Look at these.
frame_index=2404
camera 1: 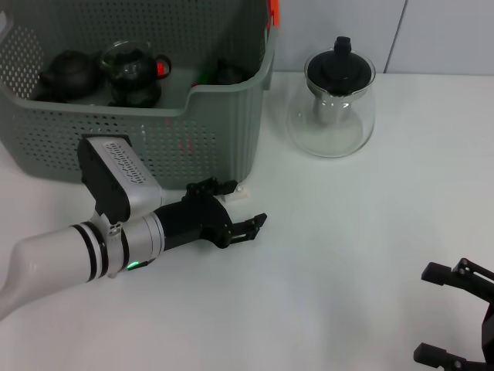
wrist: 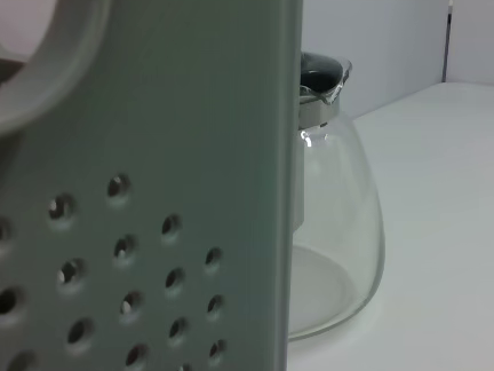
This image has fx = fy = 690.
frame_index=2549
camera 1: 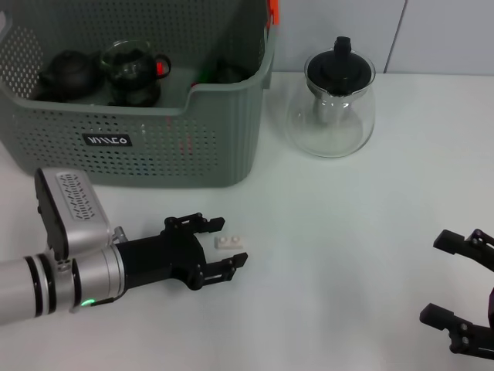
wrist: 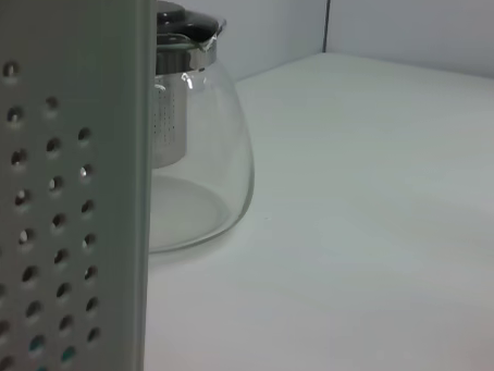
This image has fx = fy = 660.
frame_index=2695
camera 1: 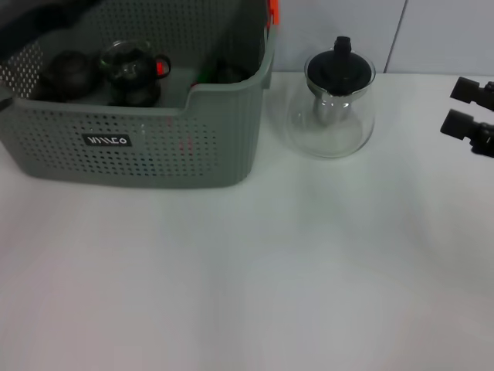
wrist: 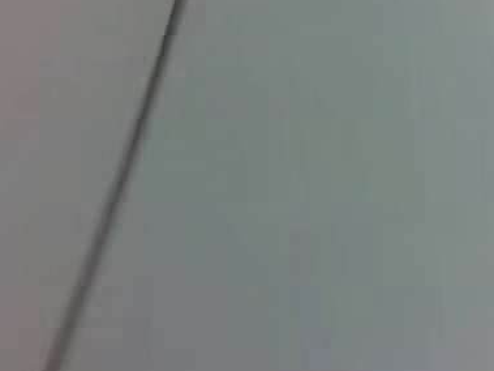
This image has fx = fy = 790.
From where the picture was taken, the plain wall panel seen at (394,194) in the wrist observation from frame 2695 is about 40.6 cm away.
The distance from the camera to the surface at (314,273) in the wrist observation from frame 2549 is 34.8 cm.
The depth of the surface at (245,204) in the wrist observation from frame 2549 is 39.1 cm.
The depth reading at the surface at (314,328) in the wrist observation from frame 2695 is 38.2 cm.
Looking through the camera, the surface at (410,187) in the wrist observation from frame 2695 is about 41.2 cm away.
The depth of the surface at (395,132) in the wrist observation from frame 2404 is 61.7 cm.
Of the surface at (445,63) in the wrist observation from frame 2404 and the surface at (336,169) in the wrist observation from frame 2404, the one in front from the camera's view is the surface at (336,169) in the wrist observation from frame 2404.
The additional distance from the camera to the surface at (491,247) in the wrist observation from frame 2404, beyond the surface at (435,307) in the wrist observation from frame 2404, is 5.8 cm.
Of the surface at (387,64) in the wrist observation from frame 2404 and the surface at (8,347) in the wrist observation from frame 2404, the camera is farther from the surface at (387,64) in the wrist observation from frame 2404.
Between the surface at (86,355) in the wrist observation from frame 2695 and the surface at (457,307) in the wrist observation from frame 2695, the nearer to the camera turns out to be the surface at (86,355) in the wrist observation from frame 2695.
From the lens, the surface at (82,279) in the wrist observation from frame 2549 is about 18.5 cm away.
